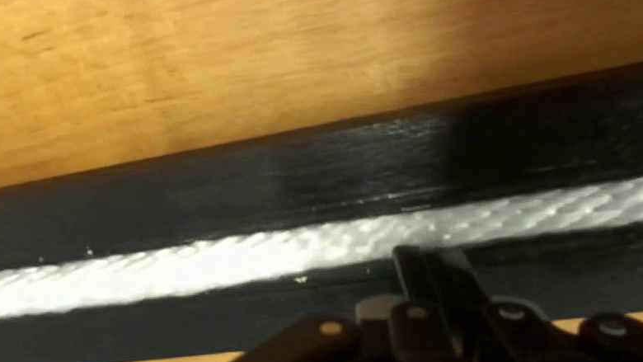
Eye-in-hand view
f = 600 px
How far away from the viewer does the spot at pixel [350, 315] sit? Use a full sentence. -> The distance from the camera to the spot at pixel [350, 315] comes out to 18.5 cm.
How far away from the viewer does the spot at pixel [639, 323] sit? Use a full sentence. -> The distance from the camera to the spot at pixel [639, 323] comes out to 11.9 cm.
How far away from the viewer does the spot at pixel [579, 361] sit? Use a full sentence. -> The distance from the camera to the spot at pixel [579, 361] comes out to 10.1 cm.
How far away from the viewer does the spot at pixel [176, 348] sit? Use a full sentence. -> The distance from the camera to the spot at pixel [176, 348] comes out to 20.5 cm.
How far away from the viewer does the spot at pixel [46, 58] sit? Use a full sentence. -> The distance from the camera to the spot at pixel [46, 58] comes out to 24.2 cm.
